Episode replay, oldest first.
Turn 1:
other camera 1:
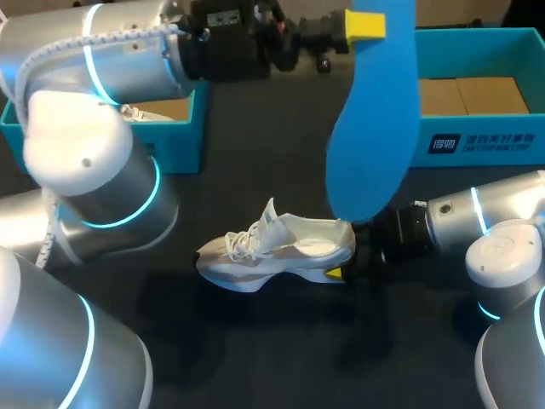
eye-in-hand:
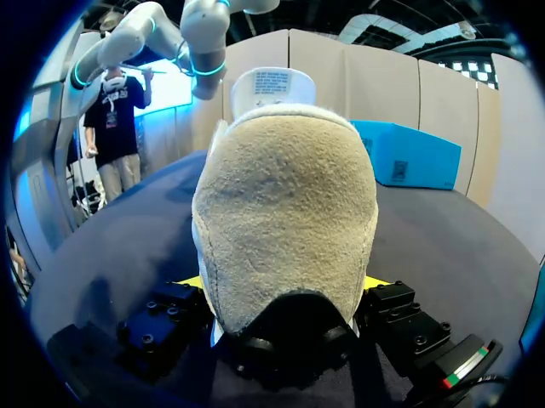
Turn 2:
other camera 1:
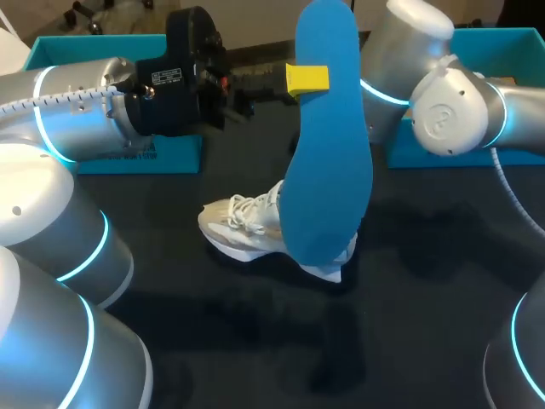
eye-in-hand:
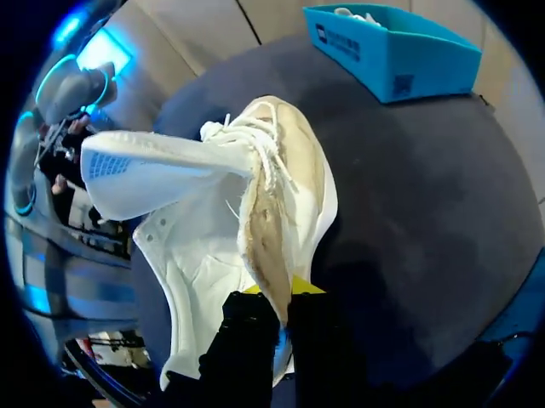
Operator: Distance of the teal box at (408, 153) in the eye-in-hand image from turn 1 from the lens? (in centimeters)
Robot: 32 cm or so.
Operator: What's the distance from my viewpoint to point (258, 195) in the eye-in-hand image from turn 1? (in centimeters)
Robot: Somewhere near 6 cm.
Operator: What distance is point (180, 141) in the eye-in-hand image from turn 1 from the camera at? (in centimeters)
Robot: Looks like 172 cm.
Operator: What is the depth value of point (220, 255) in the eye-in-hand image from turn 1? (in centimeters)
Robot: 6 cm or so.
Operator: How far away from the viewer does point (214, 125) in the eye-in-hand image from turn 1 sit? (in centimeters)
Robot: Roughly 172 cm.
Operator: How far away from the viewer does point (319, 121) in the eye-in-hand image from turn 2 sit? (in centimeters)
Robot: I'd say 26 cm.
